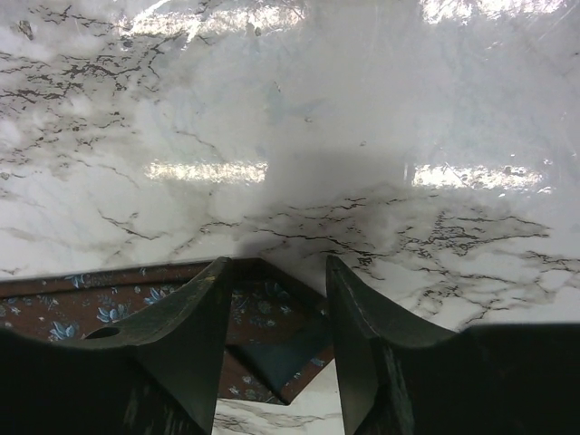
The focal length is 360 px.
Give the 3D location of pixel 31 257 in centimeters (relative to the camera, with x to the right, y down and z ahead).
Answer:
(-13.8, 2.0, 18.5)

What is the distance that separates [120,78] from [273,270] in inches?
3.85

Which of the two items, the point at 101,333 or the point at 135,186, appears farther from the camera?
the point at 135,186

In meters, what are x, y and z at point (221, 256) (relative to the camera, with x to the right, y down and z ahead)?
(-0.029, 0.016, 0.148)

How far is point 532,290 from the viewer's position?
139 millimetres

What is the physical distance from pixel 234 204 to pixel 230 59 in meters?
0.055

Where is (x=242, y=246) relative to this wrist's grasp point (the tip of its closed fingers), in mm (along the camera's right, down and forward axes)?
(-16, -8, 8)

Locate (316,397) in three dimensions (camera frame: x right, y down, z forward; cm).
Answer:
(1.3, 9.5, 18.9)

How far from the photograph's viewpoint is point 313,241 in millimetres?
149

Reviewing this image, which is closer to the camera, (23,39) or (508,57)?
(508,57)

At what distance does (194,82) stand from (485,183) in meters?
0.111

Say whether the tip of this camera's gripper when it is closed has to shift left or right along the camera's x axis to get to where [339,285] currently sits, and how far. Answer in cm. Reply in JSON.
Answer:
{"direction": "right", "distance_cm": 2.1}

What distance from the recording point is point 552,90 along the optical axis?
0.109 meters

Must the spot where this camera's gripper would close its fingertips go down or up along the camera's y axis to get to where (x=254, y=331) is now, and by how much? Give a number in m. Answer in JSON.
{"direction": "down", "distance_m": 0.031}

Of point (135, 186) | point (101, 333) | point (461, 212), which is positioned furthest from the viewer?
point (135, 186)

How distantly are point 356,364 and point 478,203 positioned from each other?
3.13 inches

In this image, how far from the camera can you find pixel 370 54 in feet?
0.377

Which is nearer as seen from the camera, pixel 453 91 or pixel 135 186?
pixel 453 91

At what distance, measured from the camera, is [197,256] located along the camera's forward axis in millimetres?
164

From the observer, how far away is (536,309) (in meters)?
0.142

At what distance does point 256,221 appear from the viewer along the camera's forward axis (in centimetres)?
15.0

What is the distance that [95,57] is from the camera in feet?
0.436

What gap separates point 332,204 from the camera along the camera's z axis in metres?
0.140

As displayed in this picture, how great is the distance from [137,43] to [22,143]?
76 millimetres

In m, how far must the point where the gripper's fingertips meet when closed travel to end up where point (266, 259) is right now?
0.010

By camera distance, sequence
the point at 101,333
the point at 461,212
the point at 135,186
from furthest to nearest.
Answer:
the point at 135,186 → the point at 461,212 → the point at 101,333

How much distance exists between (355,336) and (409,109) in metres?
0.078
